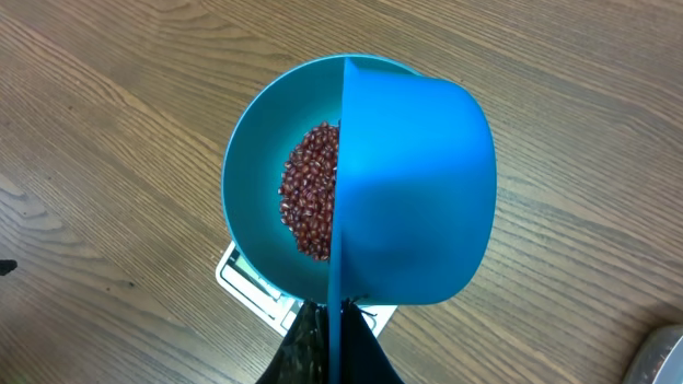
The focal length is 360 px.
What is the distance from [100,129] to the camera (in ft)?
1.285

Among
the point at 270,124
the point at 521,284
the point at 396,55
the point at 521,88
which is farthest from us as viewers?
the point at 396,55

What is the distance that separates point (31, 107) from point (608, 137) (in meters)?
0.608

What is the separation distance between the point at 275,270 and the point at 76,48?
1.284 ft

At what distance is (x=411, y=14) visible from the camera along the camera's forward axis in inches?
13.63

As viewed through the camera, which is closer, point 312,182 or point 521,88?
point 312,182

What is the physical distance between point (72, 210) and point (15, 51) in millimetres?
227

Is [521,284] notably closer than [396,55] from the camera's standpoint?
Yes

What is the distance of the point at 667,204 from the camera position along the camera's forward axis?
0.931 ft

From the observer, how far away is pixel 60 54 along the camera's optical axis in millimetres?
418

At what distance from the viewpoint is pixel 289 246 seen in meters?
0.277

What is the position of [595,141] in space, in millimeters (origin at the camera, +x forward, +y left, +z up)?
(300, -216, 43)

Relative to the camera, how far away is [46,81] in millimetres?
415

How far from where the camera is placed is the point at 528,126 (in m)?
0.312

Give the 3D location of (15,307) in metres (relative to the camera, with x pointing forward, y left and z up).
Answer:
(0.378, 0.352, -0.126)

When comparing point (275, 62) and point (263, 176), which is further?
point (275, 62)

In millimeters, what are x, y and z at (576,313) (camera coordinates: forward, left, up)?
(284, -188, -97)

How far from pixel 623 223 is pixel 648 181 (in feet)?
0.134

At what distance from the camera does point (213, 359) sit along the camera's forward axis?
33.1 cm

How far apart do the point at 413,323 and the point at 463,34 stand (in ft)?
0.882

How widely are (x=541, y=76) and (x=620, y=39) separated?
71 mm

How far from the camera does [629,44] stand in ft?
1.005

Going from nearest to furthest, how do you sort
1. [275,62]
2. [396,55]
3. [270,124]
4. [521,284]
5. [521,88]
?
[270,124] → [521,284] → [521,88] → [396,55] → [275,62]
